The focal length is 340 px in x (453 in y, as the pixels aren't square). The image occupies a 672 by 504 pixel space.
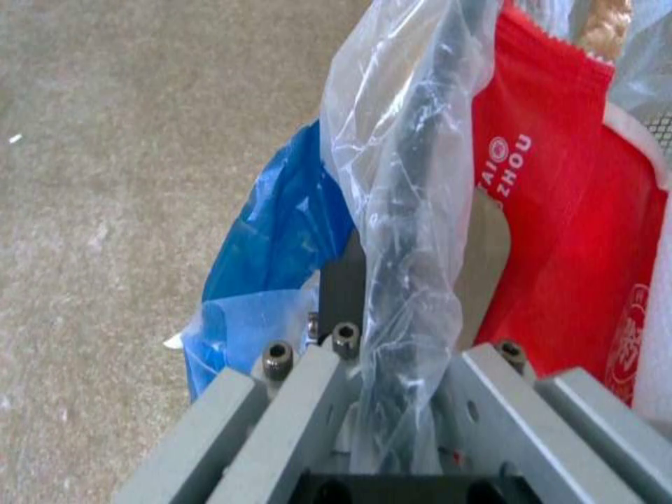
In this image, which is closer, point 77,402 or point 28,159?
point 77,402

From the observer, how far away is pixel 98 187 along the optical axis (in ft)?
1.361

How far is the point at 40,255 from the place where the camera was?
15.01 inches

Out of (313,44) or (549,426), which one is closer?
(549,426)

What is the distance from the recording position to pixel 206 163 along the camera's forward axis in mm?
447

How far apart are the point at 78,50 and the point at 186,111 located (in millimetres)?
162

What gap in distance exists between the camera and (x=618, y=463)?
6.8 centimetres

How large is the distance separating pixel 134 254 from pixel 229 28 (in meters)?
0.292

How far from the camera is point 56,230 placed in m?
0.392

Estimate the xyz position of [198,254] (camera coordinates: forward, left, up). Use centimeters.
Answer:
(41.1, 16.5, 0.0)

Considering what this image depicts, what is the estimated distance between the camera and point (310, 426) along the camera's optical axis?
2.96 inches

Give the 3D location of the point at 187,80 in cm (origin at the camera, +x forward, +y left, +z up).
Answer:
(47.7, 20.7, 18.2)

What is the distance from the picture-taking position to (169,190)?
1.406ft

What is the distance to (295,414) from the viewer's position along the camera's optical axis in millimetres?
75

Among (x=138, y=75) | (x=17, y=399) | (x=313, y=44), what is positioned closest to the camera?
(x=17, y=399)

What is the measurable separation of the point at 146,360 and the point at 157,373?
0.64 inches

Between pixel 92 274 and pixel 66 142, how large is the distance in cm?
14.1
